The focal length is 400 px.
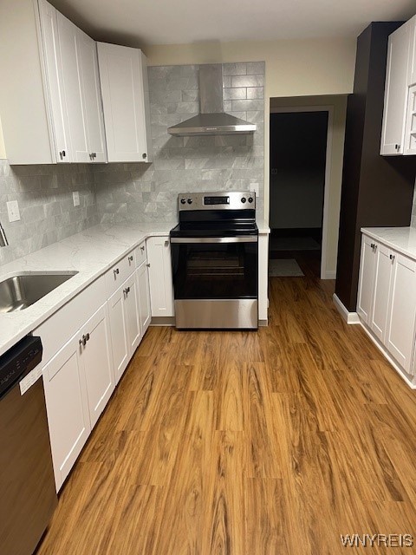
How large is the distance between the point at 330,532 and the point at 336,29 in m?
3.42

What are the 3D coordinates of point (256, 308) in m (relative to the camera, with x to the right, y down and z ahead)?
(0.42, 0.26, 3.41)

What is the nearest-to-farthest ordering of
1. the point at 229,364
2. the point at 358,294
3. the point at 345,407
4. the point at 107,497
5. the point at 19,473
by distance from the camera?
the point at 19,473 → the point at 107,497 → the point at 345,407 → the point at 229,364 → the point at 358,294

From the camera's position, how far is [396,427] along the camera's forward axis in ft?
7.20

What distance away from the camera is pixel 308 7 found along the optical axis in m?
2.70

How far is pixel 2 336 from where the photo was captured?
131 centimetres

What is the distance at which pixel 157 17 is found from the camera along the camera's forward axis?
2.82 meters

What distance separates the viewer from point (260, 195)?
3760 millimetres

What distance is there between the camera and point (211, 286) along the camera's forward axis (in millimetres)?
3418

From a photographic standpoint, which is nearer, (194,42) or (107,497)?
(107,497)

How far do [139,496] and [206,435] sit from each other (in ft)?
1.68

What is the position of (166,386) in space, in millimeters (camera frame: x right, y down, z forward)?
(-275, 727, 2684)

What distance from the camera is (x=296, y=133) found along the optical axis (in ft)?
23.0

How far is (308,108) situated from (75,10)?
2.59 m

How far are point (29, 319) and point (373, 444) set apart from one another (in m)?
1.77

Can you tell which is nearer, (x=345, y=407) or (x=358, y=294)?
(x=345, y=407)

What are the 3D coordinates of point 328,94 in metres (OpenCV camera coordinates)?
(1.05, -1.61, 3.52)

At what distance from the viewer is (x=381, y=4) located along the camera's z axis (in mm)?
2670

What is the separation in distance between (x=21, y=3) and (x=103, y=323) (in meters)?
1.79

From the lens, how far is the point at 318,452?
2033mm

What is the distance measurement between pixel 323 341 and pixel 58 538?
92.1 inches

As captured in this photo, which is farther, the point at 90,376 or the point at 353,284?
the point at 353,284

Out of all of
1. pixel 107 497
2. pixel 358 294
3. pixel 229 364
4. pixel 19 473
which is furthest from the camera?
pixel 358 294
